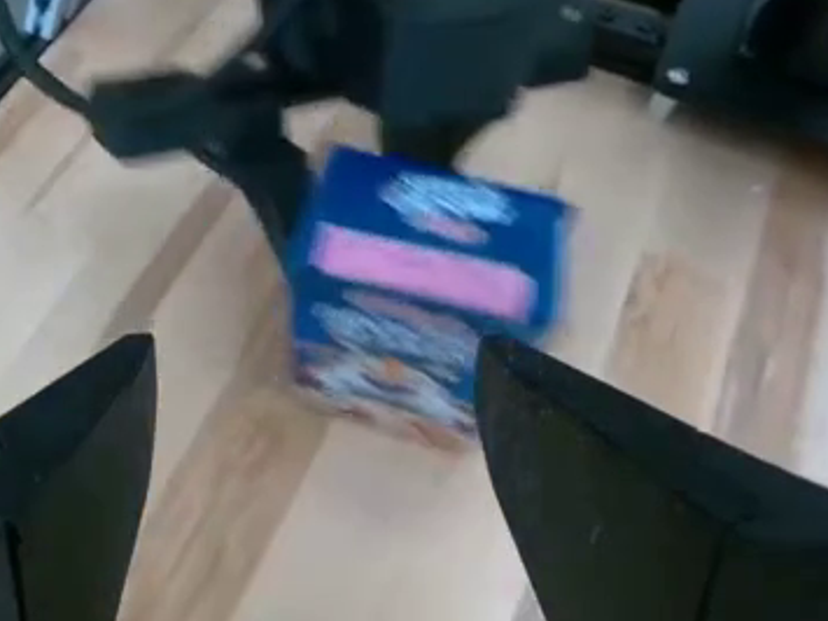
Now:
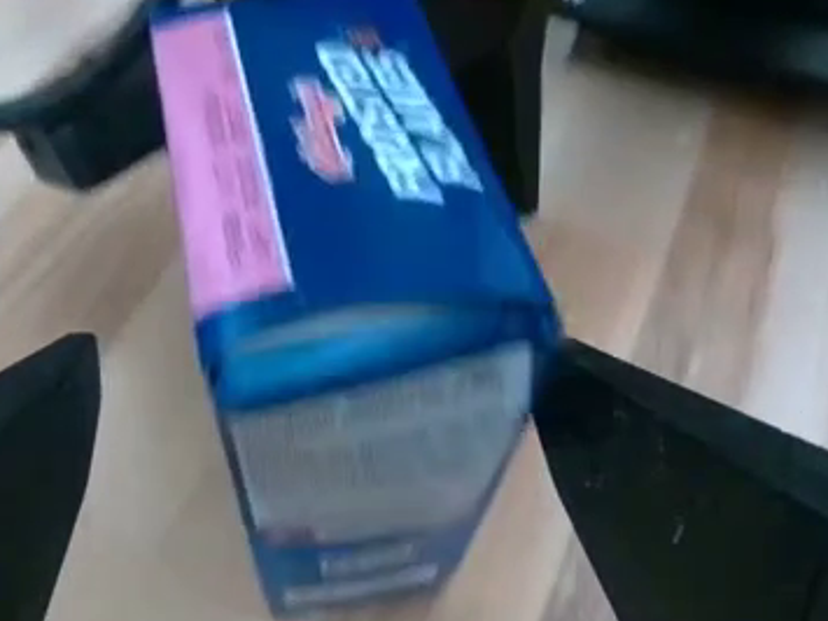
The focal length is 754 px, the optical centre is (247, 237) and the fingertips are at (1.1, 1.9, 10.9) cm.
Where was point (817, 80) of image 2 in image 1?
out of view
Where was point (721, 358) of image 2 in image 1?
[788, 360]
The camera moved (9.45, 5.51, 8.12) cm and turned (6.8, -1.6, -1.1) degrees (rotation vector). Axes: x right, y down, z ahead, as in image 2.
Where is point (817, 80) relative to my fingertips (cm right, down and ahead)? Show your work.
Match in image 1: out of view, so can't triangulate
Depth by eye ≈ 23.9 cm
Right of the camera ≈ 18.3 cm
Down from the camera ≈ -5.0 cm
From the fingertips = (right, down, depth) − fingertips = (18.3, -5.0, 23.9) − (1.1, 1.9, 10.9) = (17.2, -6.9, 13.0) cm
Would the fingertips close on that exact spot? no
